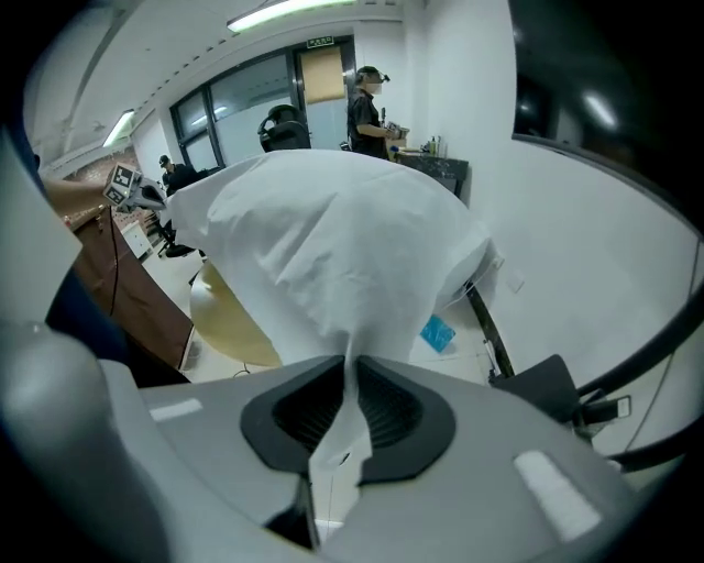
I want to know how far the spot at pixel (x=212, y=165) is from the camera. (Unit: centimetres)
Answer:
234.9 centimetres
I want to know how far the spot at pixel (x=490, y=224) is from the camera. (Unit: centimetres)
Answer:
82.7 centimetres
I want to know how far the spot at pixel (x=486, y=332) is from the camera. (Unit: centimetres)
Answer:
84.7 centimetres
